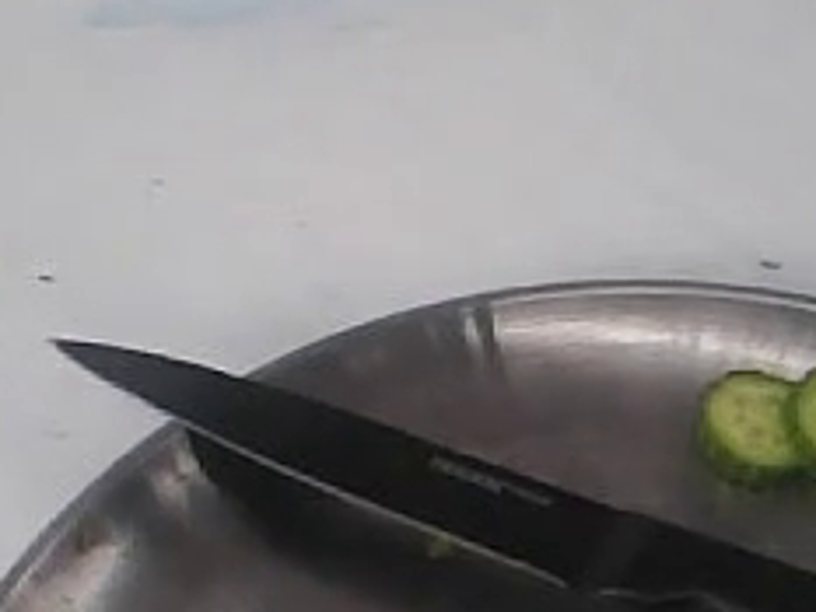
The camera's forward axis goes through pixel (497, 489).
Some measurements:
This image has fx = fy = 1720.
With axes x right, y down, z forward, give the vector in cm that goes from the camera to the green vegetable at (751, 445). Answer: (5.1, -0.9, 34.9)
